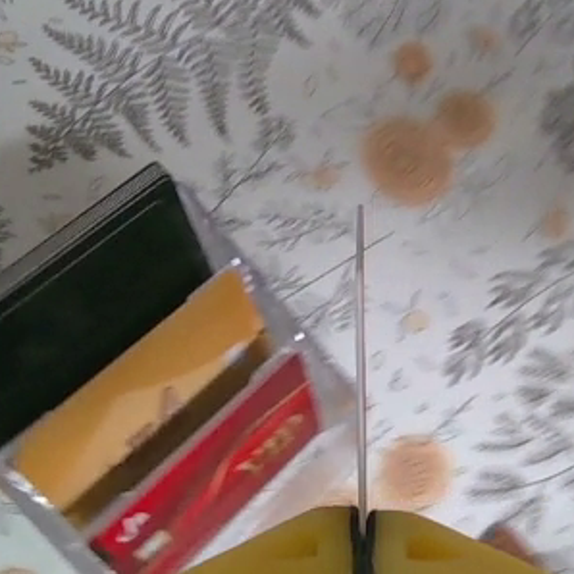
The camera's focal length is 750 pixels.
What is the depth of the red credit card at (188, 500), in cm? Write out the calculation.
Real size ~ 8.7 cm
Endpoints: (115, 572), (309, 384)
Apparent size = sqrt((309 - 115)**2 + (572 - 384)**2) = 270 px
Distance = focal length * real size / apparent size = 750 * 8.7 / 270 = 24.2 cm
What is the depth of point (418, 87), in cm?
36.9
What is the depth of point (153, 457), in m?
0.249
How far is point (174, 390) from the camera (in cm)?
24.7
